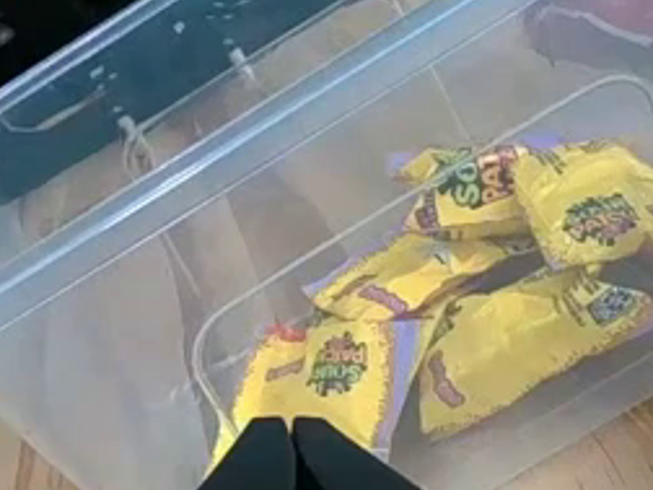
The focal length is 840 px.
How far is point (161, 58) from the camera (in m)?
0.332
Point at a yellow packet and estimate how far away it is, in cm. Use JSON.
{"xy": [522, 333], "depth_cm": 22.5}
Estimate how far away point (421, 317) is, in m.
0.217
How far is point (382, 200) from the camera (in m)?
0.194
